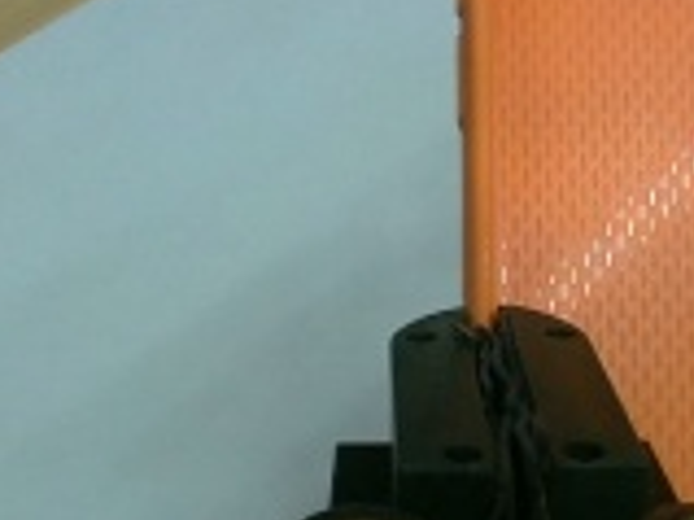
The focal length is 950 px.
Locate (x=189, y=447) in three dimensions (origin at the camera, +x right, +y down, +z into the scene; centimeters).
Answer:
(-4.0, 4.9, 24.4)

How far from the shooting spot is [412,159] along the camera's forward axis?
300 mm

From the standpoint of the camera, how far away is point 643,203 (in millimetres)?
105

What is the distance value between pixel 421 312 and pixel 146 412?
3.11 inches

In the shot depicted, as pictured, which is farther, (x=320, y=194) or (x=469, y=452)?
(x=320, y=194)

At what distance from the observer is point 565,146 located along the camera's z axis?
106 millimetres

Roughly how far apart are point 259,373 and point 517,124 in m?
0.162

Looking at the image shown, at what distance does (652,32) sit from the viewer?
0.358ft

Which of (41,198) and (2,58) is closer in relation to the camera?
(41,198)

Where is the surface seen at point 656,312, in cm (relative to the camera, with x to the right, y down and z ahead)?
(3.4, 0.6, 10.2)

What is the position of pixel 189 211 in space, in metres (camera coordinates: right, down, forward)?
(-0.048, -0.014, 0.297)

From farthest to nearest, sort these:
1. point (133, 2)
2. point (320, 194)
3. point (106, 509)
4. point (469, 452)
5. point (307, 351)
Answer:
point (133, 2)
point (320, 194)
point (307, 351)
point (106, 509)
point (469, 452)

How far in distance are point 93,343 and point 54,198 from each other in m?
0.061

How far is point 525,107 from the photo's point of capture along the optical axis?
0.107 m

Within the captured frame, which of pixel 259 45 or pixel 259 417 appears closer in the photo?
pixel 259 417

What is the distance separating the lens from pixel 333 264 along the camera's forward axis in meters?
0.277

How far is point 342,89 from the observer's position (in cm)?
32.4

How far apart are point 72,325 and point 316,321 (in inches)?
2.79

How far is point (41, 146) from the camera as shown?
325mm

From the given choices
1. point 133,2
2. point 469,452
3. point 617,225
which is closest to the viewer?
point 469,452

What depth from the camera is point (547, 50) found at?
10.8 centimetres

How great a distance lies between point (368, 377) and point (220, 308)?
0.050 meters

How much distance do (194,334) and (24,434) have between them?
0.052 meters
